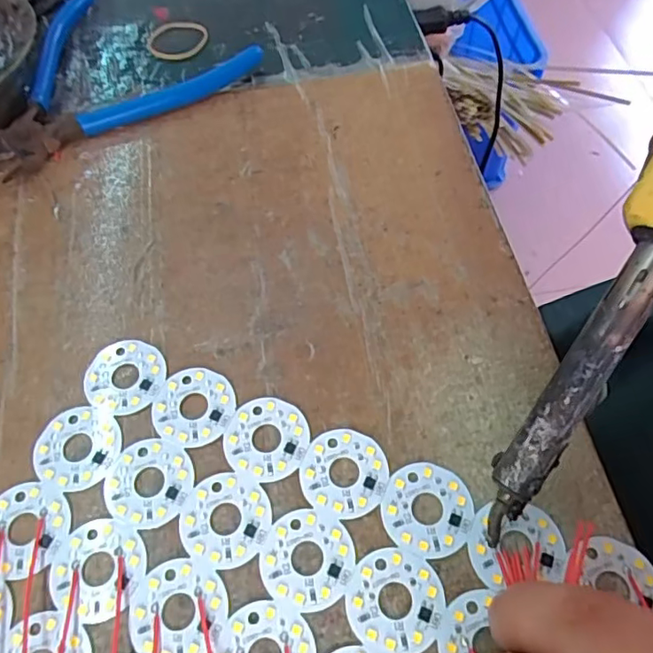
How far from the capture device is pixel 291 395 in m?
0.212

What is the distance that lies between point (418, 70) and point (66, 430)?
0.249 m

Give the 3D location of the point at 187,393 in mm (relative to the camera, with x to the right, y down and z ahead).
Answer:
(-53, 26, 212)

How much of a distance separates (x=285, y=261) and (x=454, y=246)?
7.5 cm

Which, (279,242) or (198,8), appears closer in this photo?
(279,242)

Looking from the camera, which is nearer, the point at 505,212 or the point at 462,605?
the point at 462,605

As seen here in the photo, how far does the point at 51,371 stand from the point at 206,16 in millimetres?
237

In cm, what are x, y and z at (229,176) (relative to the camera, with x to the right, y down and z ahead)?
(-4.7, -7.2, 26.9)

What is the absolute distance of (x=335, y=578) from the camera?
18.0 cm

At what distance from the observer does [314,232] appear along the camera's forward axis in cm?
24.9

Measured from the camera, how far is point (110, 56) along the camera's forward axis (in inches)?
12.45

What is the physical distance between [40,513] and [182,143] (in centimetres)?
18.1

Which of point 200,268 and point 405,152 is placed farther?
point 405,152

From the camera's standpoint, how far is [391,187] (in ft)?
0.859

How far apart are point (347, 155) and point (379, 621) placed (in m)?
0.201

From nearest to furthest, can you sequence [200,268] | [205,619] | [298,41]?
1. [205,619]
2. [200,268]
3. [298,41]

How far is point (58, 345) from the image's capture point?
0.733ft

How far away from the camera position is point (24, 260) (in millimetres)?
245

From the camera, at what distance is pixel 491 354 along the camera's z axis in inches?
8.59

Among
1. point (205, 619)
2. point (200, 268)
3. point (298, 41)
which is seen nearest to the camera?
point (205, 619)

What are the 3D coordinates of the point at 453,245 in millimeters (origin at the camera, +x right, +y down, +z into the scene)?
(56, -36, 245)

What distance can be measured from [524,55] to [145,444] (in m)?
1.214

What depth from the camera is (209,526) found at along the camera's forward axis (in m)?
0.189
